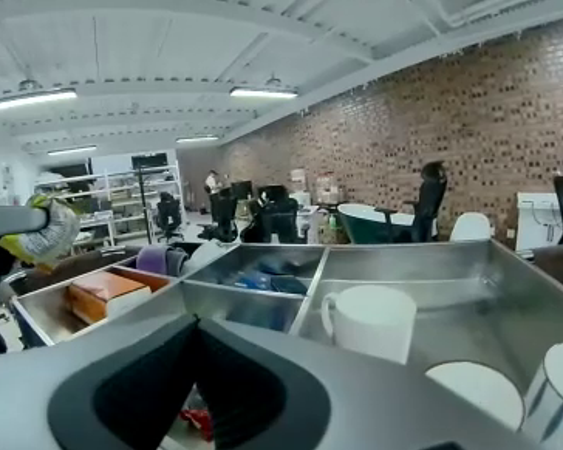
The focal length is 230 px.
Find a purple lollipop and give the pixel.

I can't find the purple lollipop in this picture.

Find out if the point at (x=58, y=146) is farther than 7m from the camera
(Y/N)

N.

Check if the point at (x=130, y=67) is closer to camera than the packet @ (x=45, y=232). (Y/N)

N.

